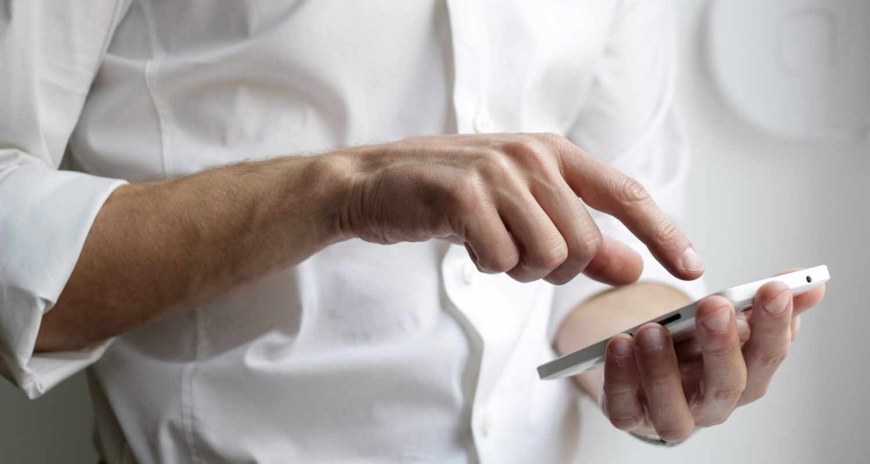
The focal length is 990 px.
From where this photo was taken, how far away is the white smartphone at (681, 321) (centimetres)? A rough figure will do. 43
